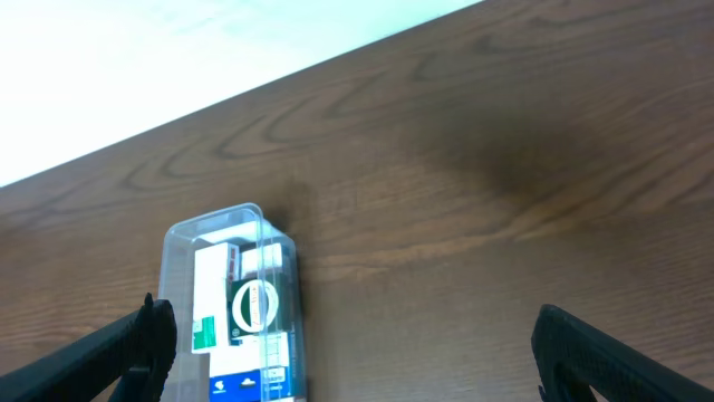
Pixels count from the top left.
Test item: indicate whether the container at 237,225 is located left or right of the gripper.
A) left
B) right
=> A) left
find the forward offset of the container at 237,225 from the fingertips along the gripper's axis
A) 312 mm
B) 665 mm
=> A) 312 mm
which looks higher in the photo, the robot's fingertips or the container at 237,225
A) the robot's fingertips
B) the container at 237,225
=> B) the container at 237,225
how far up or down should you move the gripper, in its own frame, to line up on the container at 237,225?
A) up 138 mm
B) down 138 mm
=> B) down 138 mm
